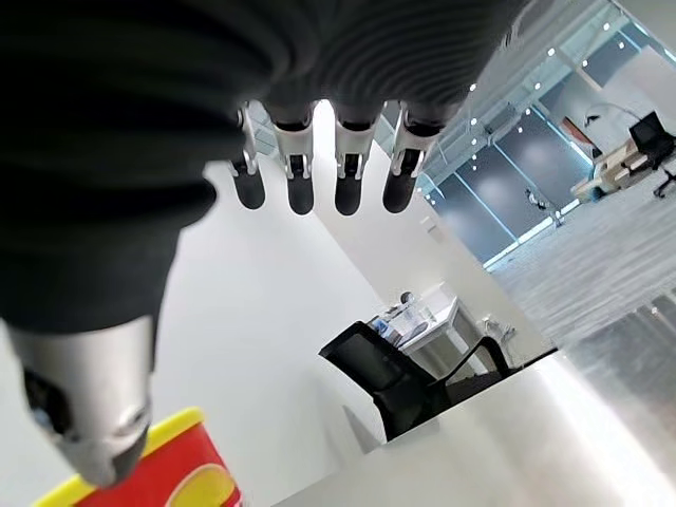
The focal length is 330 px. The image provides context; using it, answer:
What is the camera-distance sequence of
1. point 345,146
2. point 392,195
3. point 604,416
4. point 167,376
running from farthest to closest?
point 167,376
point 604,416
point 392,195
point 345,146

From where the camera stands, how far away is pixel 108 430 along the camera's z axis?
6.5 centimetres

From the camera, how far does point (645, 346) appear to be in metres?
0.307

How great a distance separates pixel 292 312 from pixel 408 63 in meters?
1.134

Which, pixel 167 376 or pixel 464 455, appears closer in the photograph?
pixel 464 455

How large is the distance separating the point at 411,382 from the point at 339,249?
101.6 centimetres

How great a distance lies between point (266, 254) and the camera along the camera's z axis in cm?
127.9

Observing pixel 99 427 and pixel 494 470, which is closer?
pixel 99 427

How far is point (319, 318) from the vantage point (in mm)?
1287

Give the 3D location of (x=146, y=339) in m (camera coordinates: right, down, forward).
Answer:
(-0.033, 0.013, 0.063)

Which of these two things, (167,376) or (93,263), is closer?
(93,263)

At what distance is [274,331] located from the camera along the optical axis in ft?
3.450

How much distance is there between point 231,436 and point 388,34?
83.2 centimetres

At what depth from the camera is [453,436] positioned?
349 millimetres

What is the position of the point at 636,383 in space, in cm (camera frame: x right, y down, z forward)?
(25.0, 9.1, 26.4)

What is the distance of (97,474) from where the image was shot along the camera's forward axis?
0.072 meters

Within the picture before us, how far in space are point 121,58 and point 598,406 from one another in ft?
1.165

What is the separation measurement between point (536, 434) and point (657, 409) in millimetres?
83

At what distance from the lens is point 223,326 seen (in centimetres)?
91.1

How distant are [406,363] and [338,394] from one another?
0.299 m

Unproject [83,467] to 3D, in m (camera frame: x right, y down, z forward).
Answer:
(-0.050, 0.042, 0.070)

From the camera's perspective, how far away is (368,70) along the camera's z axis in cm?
7.1

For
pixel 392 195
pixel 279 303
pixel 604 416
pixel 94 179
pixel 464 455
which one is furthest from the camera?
pixel 279 303
